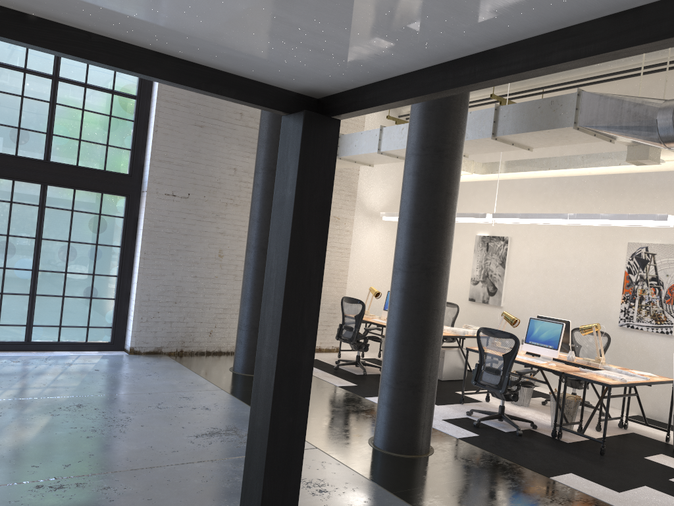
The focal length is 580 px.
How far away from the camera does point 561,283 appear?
9016mm

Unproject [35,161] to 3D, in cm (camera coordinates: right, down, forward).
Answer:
(-391, -131, 756)

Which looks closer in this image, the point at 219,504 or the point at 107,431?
the point at 219,504

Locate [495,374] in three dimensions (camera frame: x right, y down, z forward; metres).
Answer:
(1.74, 1.23, 6.39)

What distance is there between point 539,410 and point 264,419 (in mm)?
6295

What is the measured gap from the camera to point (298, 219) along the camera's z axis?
206 cm

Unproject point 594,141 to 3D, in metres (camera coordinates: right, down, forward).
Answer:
(2.37, -1.11, 5.38)

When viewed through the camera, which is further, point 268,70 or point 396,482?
point 396,482

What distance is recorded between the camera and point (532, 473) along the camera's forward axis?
16.7 ft

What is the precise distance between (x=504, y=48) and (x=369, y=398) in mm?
6041

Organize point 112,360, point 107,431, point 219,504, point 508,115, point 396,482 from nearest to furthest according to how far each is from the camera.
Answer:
point 219,504 → point 396,482 → point 107,431 → point 508,115 → point 112,360

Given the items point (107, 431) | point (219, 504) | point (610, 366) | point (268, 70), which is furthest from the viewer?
point (610, 366)

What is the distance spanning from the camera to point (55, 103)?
7.69 meters

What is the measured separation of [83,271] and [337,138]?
22.6ft

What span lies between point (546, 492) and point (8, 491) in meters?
3.90

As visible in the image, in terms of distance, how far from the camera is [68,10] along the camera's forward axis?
1.60 m

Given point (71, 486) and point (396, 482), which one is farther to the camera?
point (396, 482)

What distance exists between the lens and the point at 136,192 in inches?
328

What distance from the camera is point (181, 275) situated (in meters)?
8.51

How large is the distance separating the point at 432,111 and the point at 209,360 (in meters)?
5.01

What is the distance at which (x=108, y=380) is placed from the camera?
6.64m

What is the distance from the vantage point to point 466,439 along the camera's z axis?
5861 millimetres

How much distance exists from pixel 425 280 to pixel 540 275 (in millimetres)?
4840
